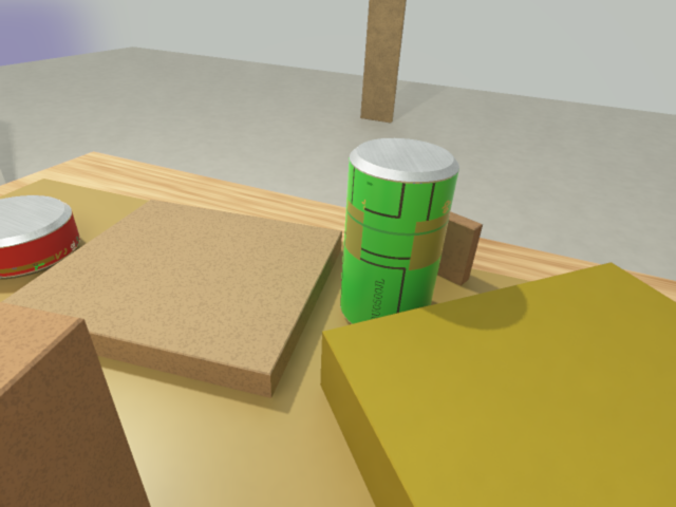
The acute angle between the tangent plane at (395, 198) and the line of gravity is 0°.
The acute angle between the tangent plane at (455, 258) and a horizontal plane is 90°.
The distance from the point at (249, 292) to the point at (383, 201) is 120 millimetres.
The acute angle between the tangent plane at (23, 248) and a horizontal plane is 89°.
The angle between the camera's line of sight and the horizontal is 33°.
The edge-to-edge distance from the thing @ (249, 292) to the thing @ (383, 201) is 17 millimetres.
